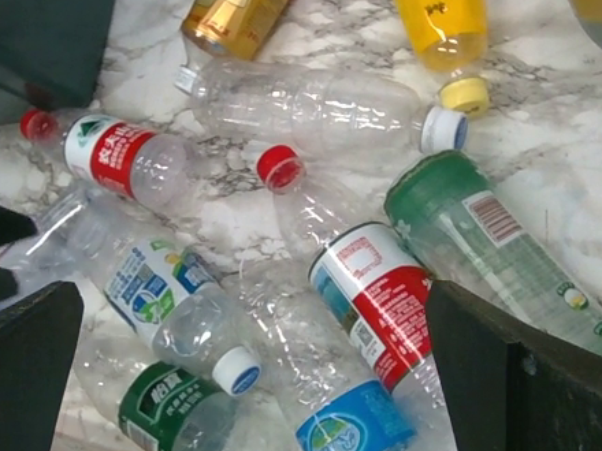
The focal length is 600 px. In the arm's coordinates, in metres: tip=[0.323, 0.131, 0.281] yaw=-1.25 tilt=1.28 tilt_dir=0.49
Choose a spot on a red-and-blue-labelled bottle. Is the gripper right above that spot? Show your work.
Red-and-blue-labelled bottle: at (376, 290)
Where the gripper would land: (471, 380)
Offset right in the picture ≈ -0.035 m
Offset up in the picture ≈ 0.047 m
Picture right, in the arm's axes = (cos(yaw), sin(yaw)) = (cos(-1.25), sin(-1.25)) = (0.315, -0.949)
Picture up, in the arm's axes = (-sin(yaw), cos(yaw)) = (0.949, 0.315)
Move = offset right · picture right + offset up · picture up = -0.035 · (0.315, -0.949) + 0.047 · (0.949, 0.315) = (0.034, 0.048) m
Target = tip + move = (0.323, 0.131) + (0.034, 0.048) = (0.357, 0.179) m
Distance to move = √(0.034² + 0.048²) = 0.059 m
Lined up (within 0.02 m)? 0.059 ≥ 0.02, so no
